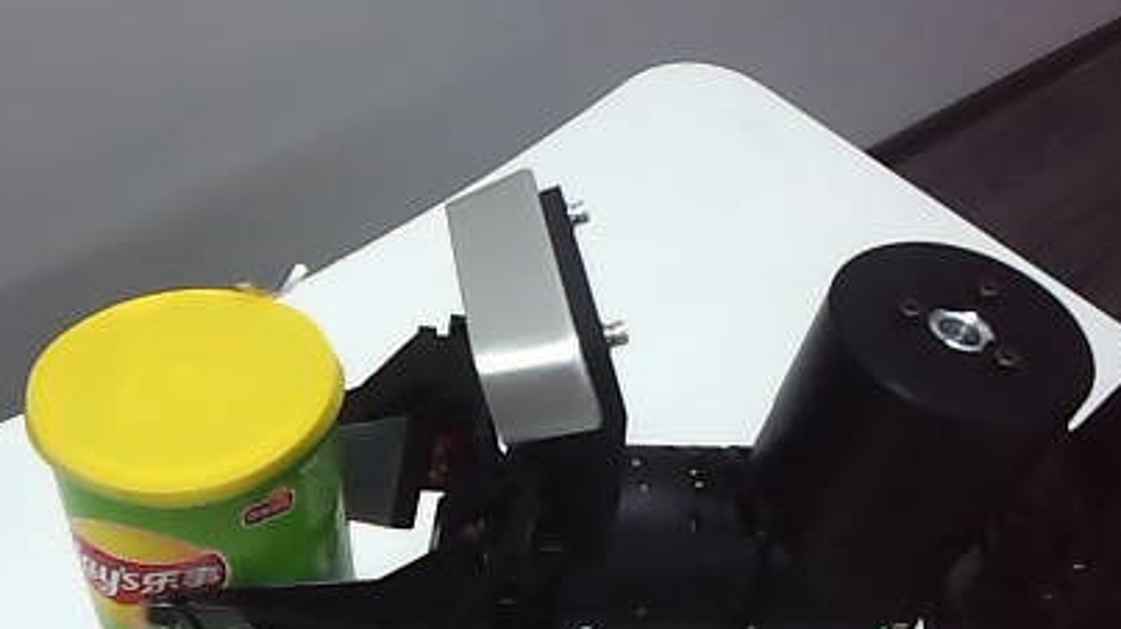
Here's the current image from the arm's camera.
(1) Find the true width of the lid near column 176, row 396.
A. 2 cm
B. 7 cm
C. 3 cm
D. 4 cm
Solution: B.
